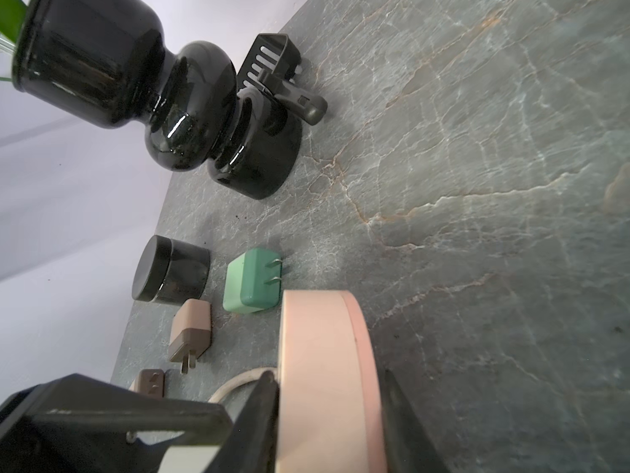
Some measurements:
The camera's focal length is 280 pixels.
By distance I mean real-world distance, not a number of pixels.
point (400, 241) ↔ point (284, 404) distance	10.4 cm
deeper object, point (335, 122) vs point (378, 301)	point (335, 122)
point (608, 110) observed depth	10.5 cm
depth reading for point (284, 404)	7.9 cm
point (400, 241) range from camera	15.7 cm
